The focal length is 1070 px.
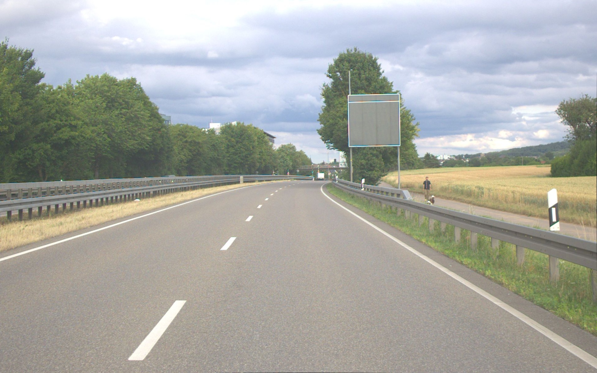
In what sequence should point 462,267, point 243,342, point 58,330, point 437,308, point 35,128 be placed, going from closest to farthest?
point 243,342
point 58,330
point 437,308
point 462,267
point 35,128

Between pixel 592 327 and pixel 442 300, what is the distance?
2353 millimetres

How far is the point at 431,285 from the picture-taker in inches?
549

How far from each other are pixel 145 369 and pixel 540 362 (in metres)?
3.07

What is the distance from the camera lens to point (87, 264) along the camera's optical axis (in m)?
16.7

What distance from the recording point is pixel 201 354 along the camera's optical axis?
862 centimetres

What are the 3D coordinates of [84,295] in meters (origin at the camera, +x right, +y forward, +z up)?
(-2.52, 12.62, -1.33)

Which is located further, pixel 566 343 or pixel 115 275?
pixel 115 275

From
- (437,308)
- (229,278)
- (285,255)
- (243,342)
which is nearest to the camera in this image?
(243,342)

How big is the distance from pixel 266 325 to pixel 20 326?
235 centimetres

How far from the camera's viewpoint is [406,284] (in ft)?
46.0

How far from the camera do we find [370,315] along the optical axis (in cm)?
1096

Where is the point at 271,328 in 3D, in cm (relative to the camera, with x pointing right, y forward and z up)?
(-23, 1014, -138)

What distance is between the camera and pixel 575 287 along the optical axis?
45.5ft

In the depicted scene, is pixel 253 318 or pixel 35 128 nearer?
pixel 253 318

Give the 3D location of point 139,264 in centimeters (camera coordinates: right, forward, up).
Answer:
(-248, 1680, -128)

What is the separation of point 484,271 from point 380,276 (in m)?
1.77

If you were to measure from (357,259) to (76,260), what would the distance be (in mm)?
4654

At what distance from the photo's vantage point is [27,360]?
8353 millimetres

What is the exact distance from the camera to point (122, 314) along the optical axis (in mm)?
10966

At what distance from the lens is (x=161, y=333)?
978 cm

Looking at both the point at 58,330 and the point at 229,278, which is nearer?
the point at 58,330

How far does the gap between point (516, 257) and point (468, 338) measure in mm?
8453
